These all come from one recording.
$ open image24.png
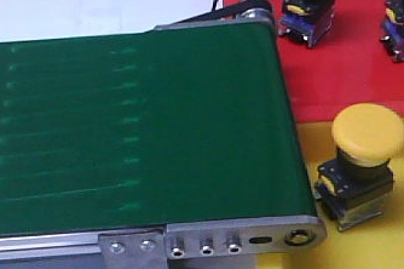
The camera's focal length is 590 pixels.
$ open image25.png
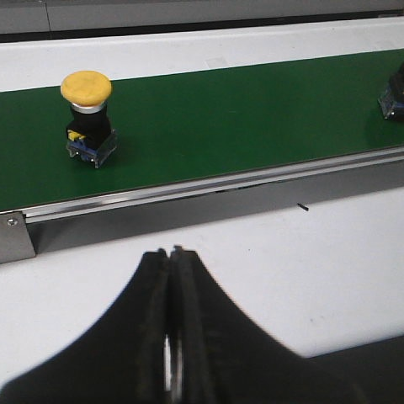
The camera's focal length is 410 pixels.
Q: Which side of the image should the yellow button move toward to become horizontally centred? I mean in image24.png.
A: Left
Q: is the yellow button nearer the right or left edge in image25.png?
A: Left
